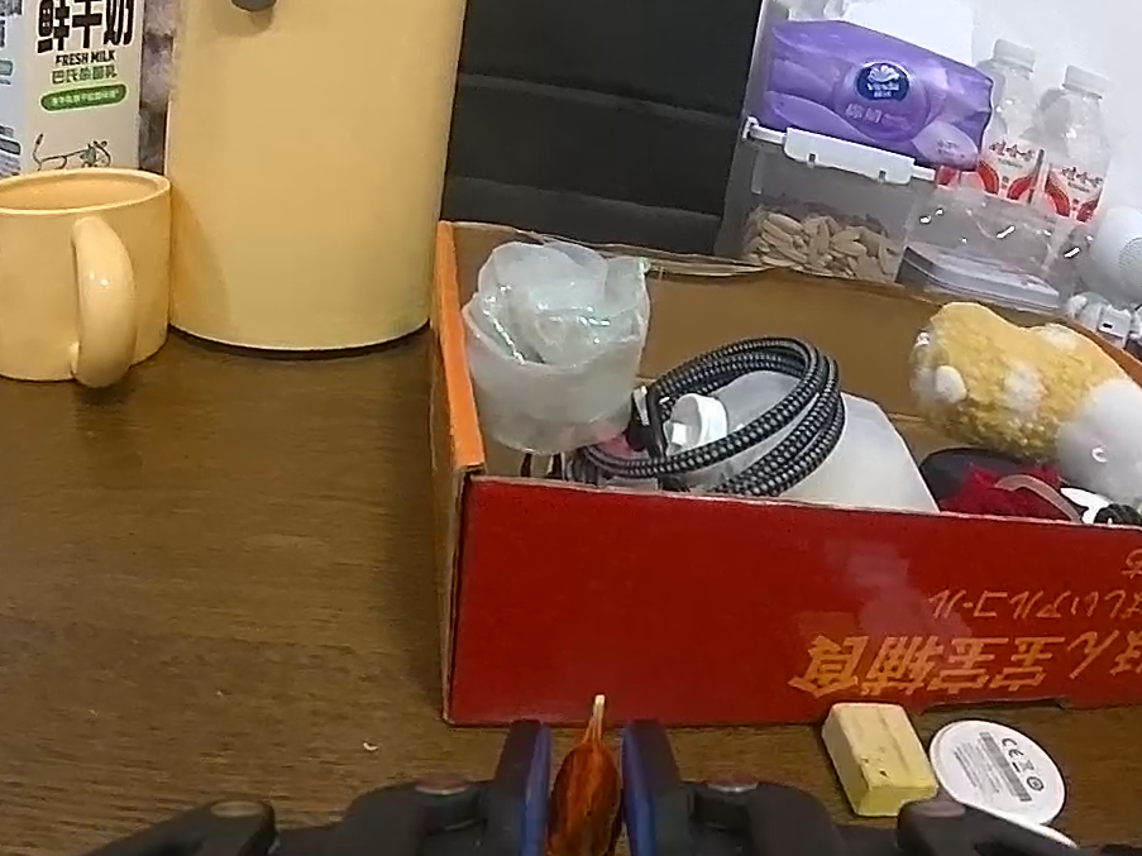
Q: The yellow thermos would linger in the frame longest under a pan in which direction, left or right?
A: Left
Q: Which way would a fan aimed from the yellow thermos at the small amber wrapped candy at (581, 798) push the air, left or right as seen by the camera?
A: Right
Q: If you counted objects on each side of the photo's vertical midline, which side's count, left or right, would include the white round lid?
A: Right
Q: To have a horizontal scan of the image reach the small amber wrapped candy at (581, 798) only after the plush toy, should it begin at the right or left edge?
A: Right
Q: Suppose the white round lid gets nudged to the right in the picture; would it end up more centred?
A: No
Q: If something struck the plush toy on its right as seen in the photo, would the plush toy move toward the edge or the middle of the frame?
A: The middle
